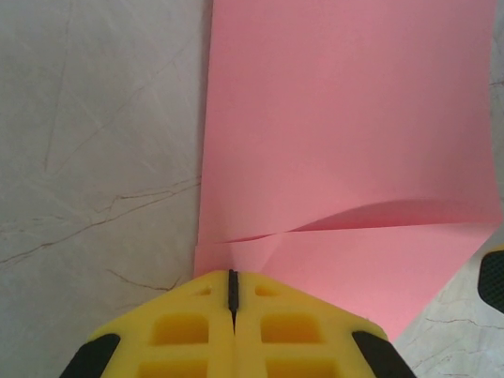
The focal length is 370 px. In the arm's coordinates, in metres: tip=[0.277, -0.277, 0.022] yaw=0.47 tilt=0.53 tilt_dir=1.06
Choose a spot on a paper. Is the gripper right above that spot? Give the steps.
Paper: at (347, 115)
Going straight down, the gripper lands at: (227, 286)
Offset right in the image ≈ 0.036 m
Offset up in the image ≈ 0.044 m
Image right, in the arm's axes = (cos(yaw), sin(yaw)) = (cos(0.47), sin(0.47)) = (0.892, 0.453)
Image up, in the arm's axes = (-sin(yaw), cos(yaw)) = (-0.453, 0.892)
Move = offset right * image right + offset up * image up = 0.036 * (0.892, 0.453) + 0.044 * (-0.453, 0.892) = (0.012, 0.056) m
Target = tip + move = (0.277, -0.277) + (0.012, 0.056) = (0.289, -0.221) m
Distance to move = sqrt(0.012^2 + 0.056^2) = 0.057 m
Lined up (within 0.02 m)? 0.057 >= 0.02, so no
